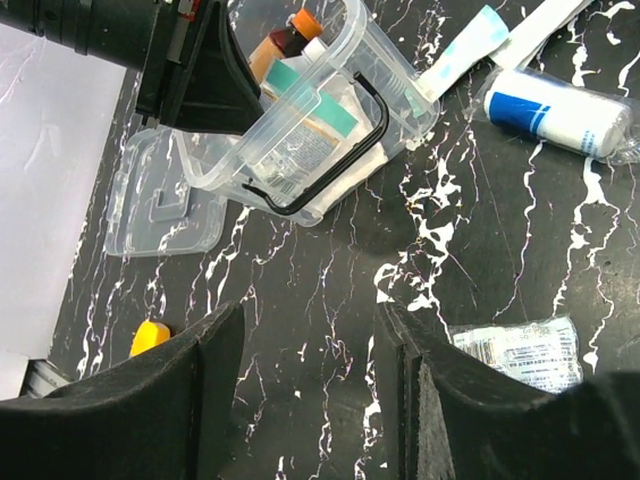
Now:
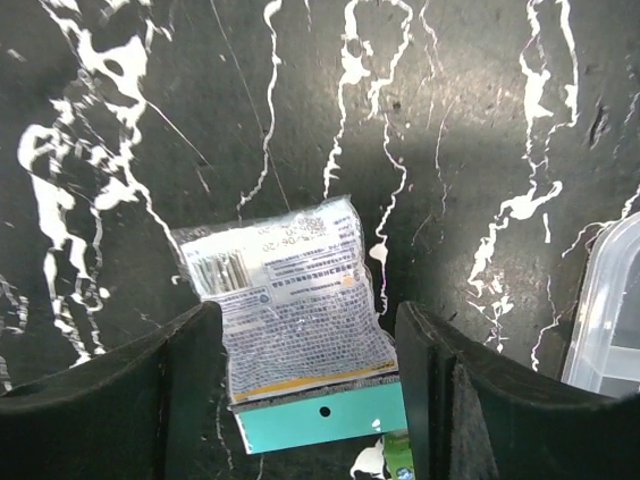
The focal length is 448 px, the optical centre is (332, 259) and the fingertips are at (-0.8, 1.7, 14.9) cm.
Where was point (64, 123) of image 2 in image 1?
[402, 263]
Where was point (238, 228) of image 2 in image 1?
[492, 327]
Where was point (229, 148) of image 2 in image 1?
[493, 282]
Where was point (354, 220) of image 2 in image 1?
[571, 330]
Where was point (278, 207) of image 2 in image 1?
[520, 319]
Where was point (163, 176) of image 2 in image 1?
[450, 295]
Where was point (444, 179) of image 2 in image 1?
out of view
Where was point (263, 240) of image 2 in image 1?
[507, 334]
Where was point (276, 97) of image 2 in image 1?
[526, 255]
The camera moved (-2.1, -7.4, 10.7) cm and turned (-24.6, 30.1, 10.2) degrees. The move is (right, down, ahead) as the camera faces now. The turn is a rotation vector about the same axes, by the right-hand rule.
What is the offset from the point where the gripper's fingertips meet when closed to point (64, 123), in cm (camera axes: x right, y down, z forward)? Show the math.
Same point in image 1: (402, 263)
Lens distortion: small
Corrected for the turn = (402, 263) rotated by (24.6, -30.1, -10.2) degrees = (129, 57)
Disparity in y = 57 - 123 = -66 px
Pixels from centre = 57 - 259 = -202 px
Depth = (focal length · move down - pixels from centre · move ahead) / disparity = (448 · (-7.4) - (-202) · 10.7) / (-66) = (-3315.2 - (-2161.4)) / (-66) = -1153.8 / (-66) = 17.5 cm
Right of the camera ≈ -10.6 cm
Down from the camera ≈ -5.4 cm
From the fingertips = (right, down, depth) - fingertips = (-10.6, -5.4, 17.5) - (-0.8, 1.7, 14.9) = (-9.8, -7.1, 2.6) cm
Between the fingers? no
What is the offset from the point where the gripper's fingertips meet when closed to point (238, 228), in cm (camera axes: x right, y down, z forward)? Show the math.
Same point in image 1: (492, 327)
Lens distortion: small
Corrected for the turn = (492, 327) rotated by (24.6, -30.1, -10.2) degrees = (240, 120)
Disparity in y = 120 - 228 = -108 px
Pixels from centre = 120 - 259 = -139 px
Depth = (focal length · move down - pixels from centre · move ahead) / disparity = (448 · (-7.4) - (-139) · 10.7) / (-108) = (-3315.2 - (-1487.3)) / (-108) = -1827.9 / (-108) = 16.9 cm
Right of the camera = (x - centre x) · depth / focal length = (238 - 332) · 16.9 / 448 = -3.5 cm
Down from the camera = (y - centre y) · depth / focal length = (228 - 259) · 16.9 / 448 = -1.2 cm
From the fingertips = (right, down, depth) - fingertips = (-3.5, -1.2, 16.9) - (-0.8, 1.7, 14.9) = (-2.7, -2.9, 2.0) cm
Between the fingers? no
